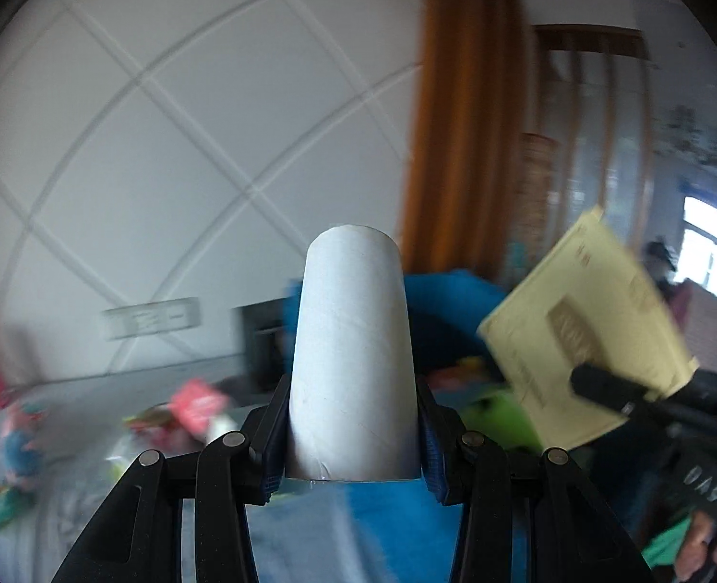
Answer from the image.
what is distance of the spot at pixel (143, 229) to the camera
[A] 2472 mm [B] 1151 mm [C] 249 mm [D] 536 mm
[D]
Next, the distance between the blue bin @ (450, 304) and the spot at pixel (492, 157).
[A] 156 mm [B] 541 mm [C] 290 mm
[B]
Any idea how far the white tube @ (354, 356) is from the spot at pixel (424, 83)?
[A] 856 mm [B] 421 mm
[A]
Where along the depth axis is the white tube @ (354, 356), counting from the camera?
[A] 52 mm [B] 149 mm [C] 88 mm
[C]
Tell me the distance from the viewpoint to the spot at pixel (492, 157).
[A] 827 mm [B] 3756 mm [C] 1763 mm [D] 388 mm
[A]
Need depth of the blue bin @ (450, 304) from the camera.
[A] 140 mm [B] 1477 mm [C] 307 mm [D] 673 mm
[D]
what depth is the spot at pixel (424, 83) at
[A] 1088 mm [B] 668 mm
[B]
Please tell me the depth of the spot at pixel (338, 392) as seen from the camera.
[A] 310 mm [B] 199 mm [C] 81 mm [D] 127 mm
[C]
